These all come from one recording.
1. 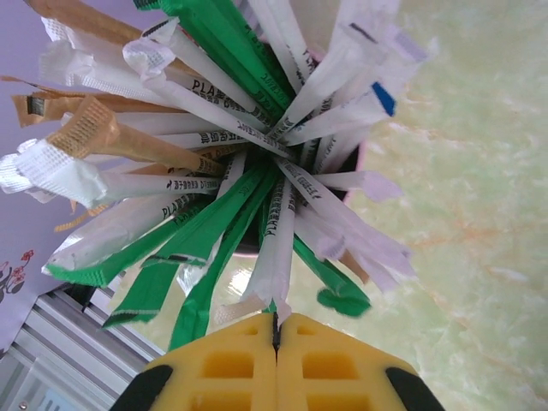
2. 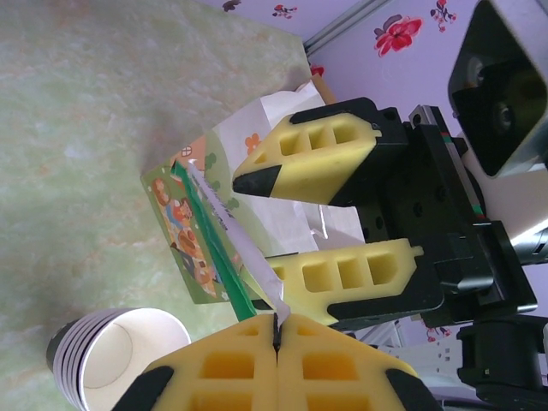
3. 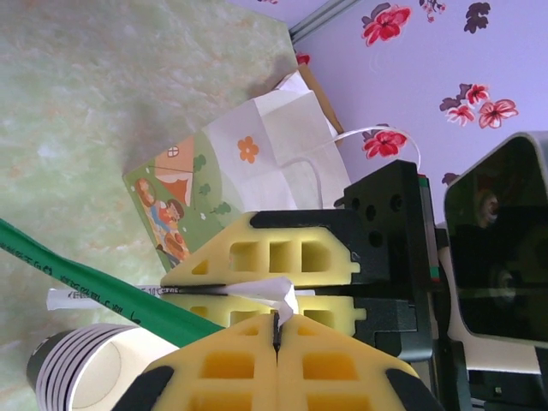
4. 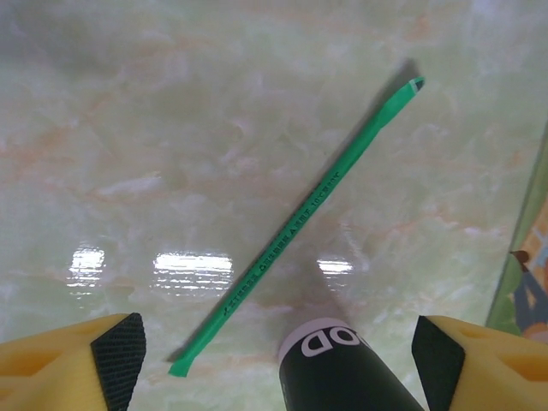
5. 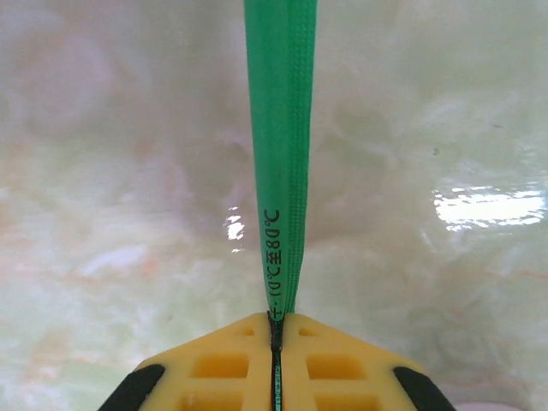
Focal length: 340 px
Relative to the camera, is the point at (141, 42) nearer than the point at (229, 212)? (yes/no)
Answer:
Yes.
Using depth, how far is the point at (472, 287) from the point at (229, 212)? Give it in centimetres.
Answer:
8.2 centimetres.
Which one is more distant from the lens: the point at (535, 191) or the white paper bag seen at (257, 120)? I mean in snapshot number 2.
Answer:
The white paper bag seen at (257, 120).
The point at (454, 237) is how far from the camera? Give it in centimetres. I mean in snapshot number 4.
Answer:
24.6 centimetres.
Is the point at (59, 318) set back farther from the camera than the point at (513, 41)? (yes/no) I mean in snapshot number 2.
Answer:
Yes.
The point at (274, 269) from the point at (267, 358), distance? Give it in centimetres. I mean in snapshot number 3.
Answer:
5.3 centimetres.
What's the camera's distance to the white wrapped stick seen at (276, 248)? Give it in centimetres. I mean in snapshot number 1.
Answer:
11.7 centimetres.
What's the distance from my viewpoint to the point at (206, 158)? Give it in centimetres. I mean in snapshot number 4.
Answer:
17.8 centimetres.
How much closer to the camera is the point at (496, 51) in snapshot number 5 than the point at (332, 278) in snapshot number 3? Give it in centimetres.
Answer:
3.8 centimetres.
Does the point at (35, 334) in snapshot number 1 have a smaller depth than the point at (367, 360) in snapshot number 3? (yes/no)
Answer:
No.
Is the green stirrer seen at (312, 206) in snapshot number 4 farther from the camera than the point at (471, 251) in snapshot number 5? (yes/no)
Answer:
Yes.
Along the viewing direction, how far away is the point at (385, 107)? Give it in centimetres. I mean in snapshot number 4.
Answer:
19.0 centimetres.
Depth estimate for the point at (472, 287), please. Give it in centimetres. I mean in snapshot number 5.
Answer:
10.9 centimetres.
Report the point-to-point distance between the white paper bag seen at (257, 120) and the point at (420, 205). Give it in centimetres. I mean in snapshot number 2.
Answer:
21.8 centimetres.
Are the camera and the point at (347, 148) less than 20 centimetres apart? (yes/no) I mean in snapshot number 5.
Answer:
Yes.
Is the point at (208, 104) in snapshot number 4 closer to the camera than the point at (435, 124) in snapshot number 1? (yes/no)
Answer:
Yes.
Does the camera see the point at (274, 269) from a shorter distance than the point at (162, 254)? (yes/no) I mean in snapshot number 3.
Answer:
Yes.
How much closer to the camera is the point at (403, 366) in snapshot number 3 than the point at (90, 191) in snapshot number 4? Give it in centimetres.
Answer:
10.6 centimetres.
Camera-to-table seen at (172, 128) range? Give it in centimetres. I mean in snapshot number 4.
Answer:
16.8 centimetres.
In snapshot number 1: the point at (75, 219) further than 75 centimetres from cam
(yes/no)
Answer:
No.
